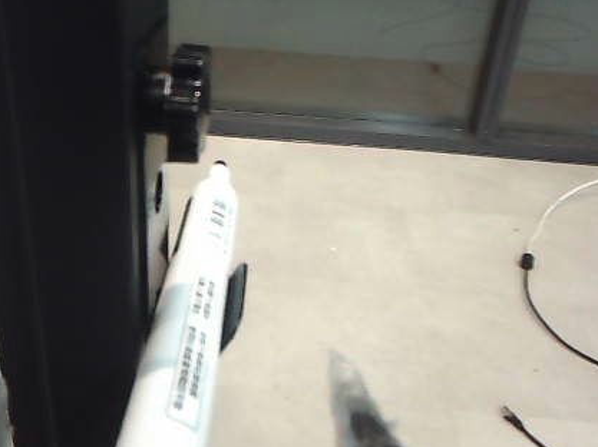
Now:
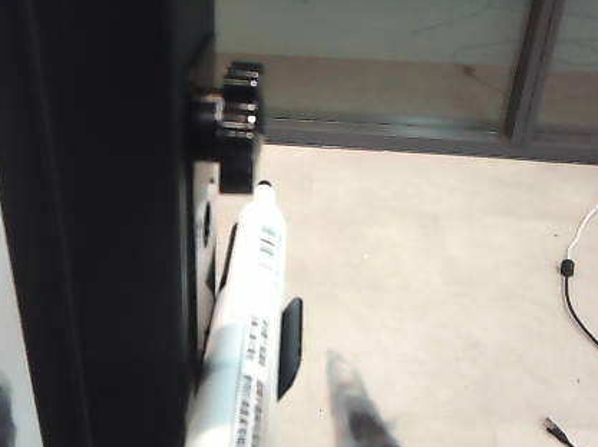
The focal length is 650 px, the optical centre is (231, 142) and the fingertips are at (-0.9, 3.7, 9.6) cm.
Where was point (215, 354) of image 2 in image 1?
[164, 309]
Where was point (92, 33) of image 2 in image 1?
[57, 14]
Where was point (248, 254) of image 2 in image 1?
[200, 224]
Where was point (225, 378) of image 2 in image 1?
[172, 329]
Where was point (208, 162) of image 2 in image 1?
[158, 135]
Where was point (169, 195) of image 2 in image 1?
[123, 162]
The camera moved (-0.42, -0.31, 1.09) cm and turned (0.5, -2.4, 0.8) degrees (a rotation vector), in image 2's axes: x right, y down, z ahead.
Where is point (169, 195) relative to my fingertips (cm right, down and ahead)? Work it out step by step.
In image 1: (123, 162)
Lens distortion: small
Without the rotation = (123, 162) rotated by (-0.5, 2.4, -0.8) degrees = (151, 169)
Parallax in y = 169 - 195 = -26 px
Pixels from centre = 169 - 142 = 27 px
Depth = (focal length * move down - pixels from centre * move ahead) / parallax = (650 * (-0.31) - 27 * 1.09) / (-26) = (-201.5 - 29.43) / (-26) = -230.93 / (-26) = 8.9 cm
Right of the camera = (x - centre x) * depth / focal length = (169 - 231) * 8.9 / 650 = -0.8 cm
Down from the camera = (y - centre y) * depth / focal length = (195 - 142) * 8.9 / 650 = 0.7 cm
Offset = (right, down, depth) - fingertips = (-0.8, 0.7, 8.9) - (-0.9, 3.7, 9.6) = (0.1, -3.0, -0.7) cm
Between the fingers? no
